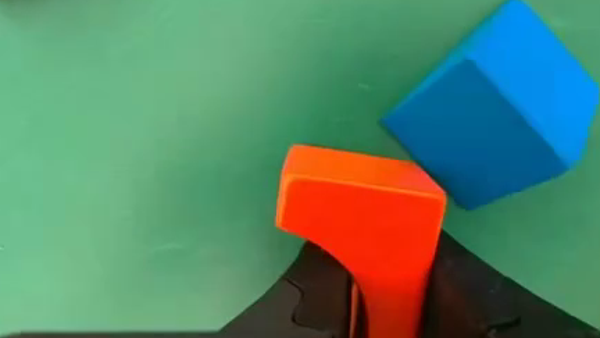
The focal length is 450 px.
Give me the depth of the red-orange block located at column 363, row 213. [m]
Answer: 0.076 meters
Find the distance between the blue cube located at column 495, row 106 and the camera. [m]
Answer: 0.079 meters
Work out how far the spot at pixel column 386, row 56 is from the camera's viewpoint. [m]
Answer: 0.096 meters
